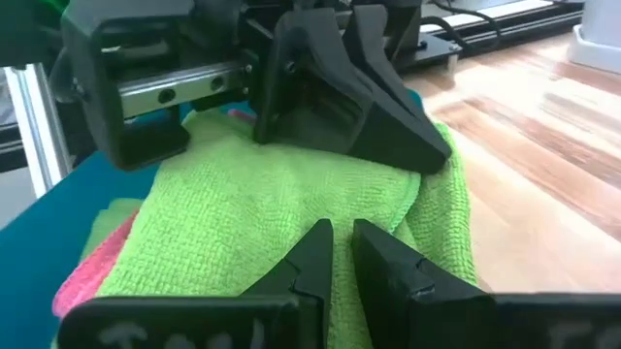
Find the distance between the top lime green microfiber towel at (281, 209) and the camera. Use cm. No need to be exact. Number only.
12
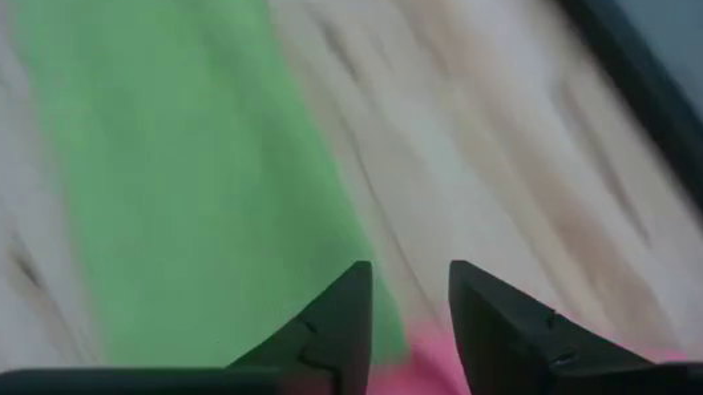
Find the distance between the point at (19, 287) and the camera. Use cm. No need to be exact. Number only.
15
